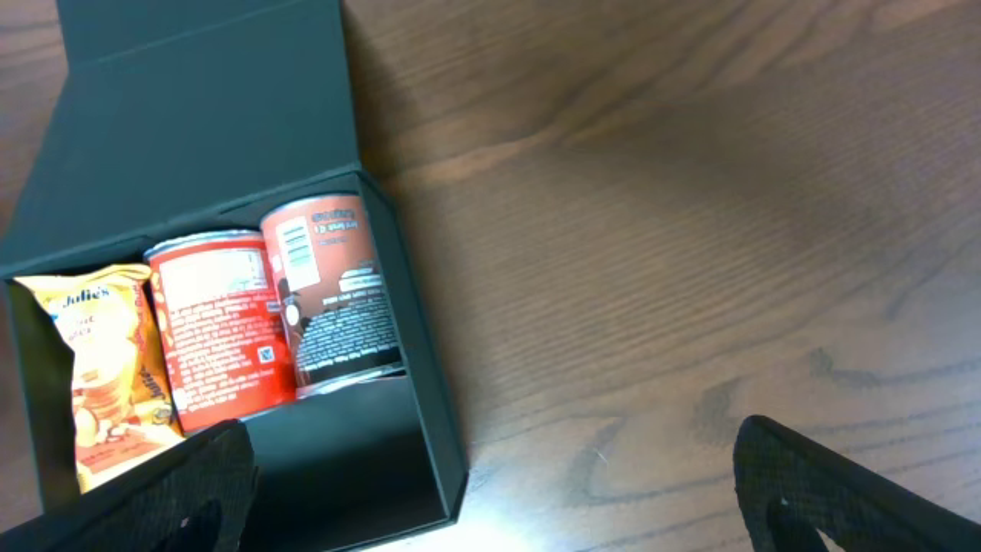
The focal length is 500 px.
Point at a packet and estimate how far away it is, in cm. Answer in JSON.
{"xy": [127, 428], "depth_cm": 24.8}
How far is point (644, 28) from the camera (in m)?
0.343
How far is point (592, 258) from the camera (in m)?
0.326
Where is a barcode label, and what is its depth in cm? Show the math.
Position in the image: (292, 230)
Opposite edges: (289, 221), (305, 285)
Size in pixels = sqrt((305 - 289)^2 + (285 - 221)^2) = 66 px
Physical size: about 3.6 cm
Depth = focal length * physical size / size in pixels = 500 * 3.6 / 66 = 27.3 cm
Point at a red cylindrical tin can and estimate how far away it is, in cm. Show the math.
Position in the image: (226, 350)
Opposite edges: (198, 235), (241, 415)
Size in pixels = sqrt((241 - 198)^2 + (415 - 235)^2) = 185 px
Physical size: about 9.8 cm
Depth = focal length * physical size / size in pixels = 500 * 9.8 / 185 = 26.5 cm
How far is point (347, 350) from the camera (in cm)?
25.2
